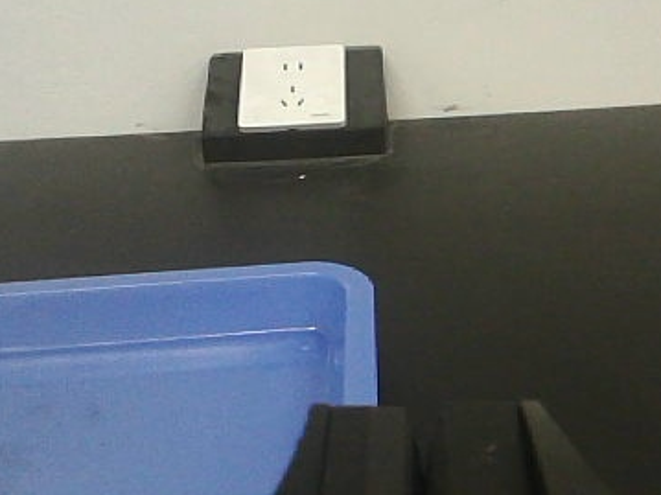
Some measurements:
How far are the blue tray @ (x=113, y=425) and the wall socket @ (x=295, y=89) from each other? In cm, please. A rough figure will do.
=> about 37 centimeters
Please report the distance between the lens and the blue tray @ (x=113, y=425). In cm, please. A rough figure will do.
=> about 42 centimeters
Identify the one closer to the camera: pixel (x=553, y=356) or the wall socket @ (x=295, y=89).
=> pixel (x=553, y=356)
